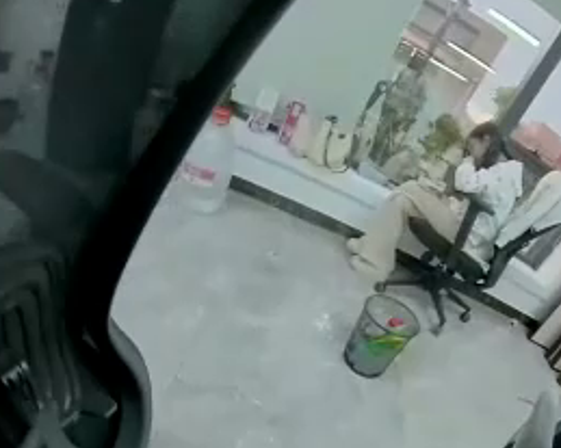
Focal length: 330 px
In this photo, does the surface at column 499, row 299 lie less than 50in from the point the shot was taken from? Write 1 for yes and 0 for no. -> 0
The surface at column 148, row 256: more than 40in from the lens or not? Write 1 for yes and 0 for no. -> 1
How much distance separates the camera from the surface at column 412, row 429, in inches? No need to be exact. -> 40in
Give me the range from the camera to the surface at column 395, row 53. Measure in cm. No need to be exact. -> 205cm
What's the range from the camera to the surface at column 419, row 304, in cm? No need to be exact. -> 185cm
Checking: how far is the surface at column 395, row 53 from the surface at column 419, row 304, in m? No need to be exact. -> 1.64m
